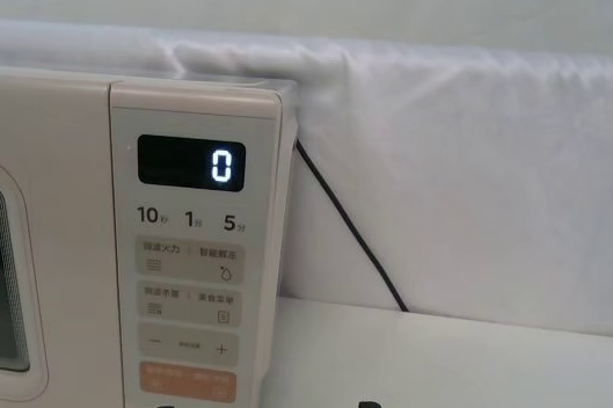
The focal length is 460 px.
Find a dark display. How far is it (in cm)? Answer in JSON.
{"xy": [169, 160], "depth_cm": 22.5}
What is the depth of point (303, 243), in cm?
56.2
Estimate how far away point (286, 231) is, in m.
0.56
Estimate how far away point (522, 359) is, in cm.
49.1
